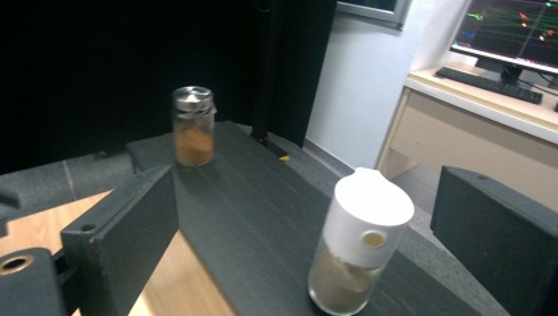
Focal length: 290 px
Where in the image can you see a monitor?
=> (506, 25)
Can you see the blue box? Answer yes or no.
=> No.
